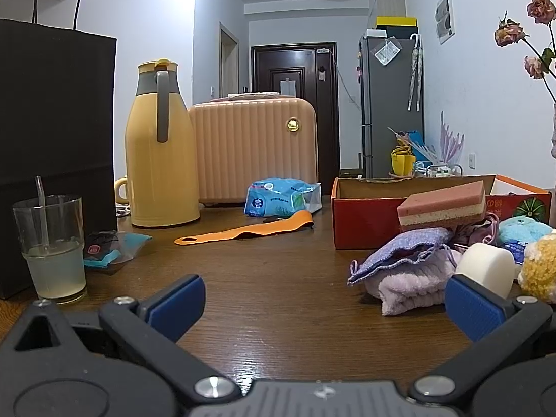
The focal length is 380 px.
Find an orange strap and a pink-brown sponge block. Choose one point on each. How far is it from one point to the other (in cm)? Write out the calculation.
Orange strap: at (301, 218), depth ≈ 64.8 cm
Pink-brown sponge block: at (452, 206), depth ≈ 39.7 cm
Offset across the image ≈ 18.4 cm
Depth offset = 64.8 - 39.7 = 25.1 cm
Distance = √(offset across the image² + depth offset²) = √(18.4² + 25.1²) = 31.1 cm
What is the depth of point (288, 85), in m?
4.989
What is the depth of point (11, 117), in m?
0.309
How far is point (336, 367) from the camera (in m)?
0.240
